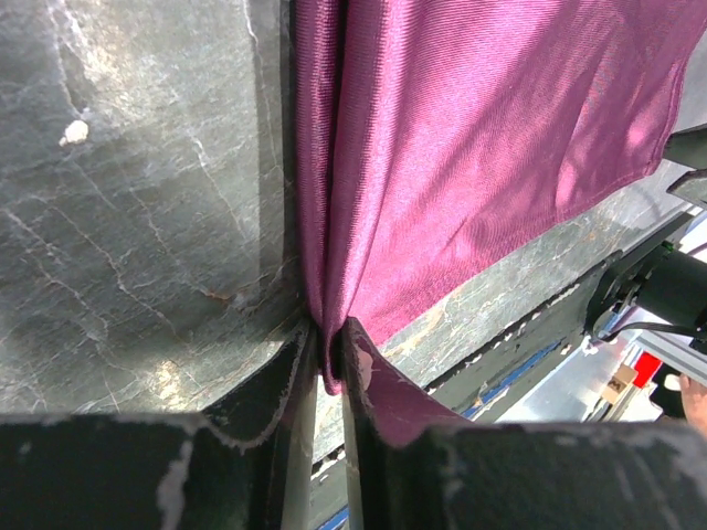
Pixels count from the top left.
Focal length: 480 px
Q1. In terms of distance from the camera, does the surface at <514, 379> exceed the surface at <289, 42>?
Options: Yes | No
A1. Yes

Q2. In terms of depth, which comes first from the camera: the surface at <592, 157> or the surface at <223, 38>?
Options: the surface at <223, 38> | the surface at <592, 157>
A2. the surface at <223, 38>

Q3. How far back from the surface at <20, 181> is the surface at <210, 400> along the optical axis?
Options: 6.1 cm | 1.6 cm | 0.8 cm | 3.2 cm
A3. 6.1 cm

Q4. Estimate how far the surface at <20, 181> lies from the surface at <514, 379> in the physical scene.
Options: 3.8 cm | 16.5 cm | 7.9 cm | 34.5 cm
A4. 34.5 cm

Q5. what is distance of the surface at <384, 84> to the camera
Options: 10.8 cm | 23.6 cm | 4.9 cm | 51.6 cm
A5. 10.8 cm

